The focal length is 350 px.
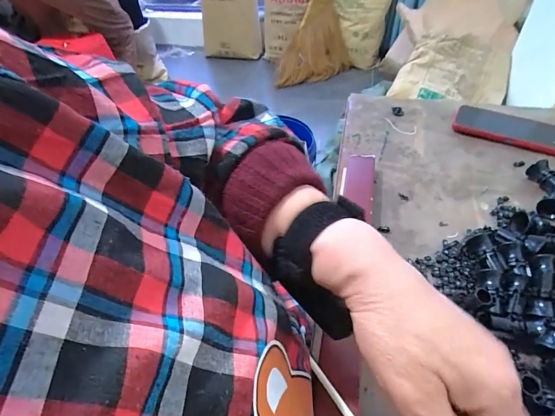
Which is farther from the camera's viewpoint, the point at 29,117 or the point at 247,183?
the point at 247,183

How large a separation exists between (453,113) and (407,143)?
0.366 feet

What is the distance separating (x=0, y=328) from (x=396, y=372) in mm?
162

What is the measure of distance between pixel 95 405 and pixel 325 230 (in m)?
0.14

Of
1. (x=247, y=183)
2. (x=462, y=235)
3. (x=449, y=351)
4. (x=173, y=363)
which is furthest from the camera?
(x=462, y=235)

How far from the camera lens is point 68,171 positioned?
0.15m

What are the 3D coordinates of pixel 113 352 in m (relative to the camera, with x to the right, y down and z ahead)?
(-0.061, 0.054, 0.128)

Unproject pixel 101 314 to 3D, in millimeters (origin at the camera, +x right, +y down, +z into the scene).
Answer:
(-69, 42, 134)

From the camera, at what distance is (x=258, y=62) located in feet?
8.17

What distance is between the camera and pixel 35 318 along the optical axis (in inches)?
4.65

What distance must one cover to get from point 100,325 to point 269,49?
246.4 centimetres

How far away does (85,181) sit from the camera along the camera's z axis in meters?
0.16

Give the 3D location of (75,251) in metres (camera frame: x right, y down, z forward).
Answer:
(-0.079, 0.017, 0.135)

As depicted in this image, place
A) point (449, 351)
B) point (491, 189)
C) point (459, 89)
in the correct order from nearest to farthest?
1. point (449, 351)
2. point (491, 189)
3. point (459, 89)

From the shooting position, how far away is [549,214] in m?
0.45

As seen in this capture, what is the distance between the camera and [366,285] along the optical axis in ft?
0.63

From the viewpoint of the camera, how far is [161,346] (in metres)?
0.14

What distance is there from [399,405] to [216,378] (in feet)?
0.29

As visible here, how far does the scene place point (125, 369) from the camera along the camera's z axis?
0.409 feet

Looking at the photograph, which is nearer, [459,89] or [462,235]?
[462,235]

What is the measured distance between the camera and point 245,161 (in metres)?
0.24

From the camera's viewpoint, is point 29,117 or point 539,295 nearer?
point 29,117

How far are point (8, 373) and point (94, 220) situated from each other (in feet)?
0.20
